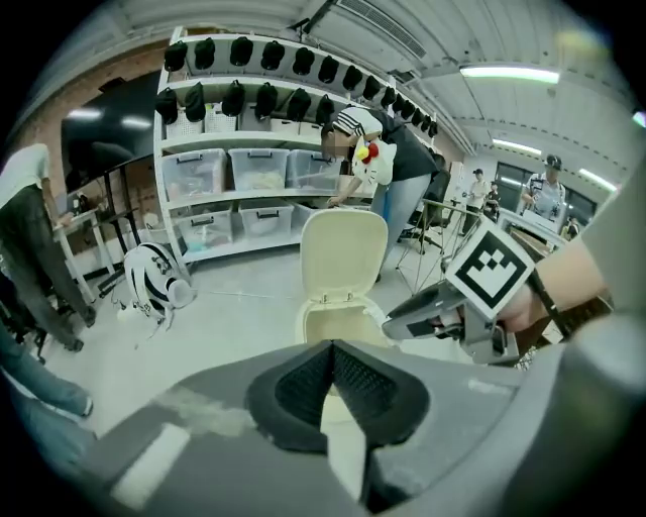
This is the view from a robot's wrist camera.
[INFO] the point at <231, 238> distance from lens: 114.4 centimetres
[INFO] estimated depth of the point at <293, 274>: 118.4 centimetres
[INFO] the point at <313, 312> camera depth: 38.1 centimetres
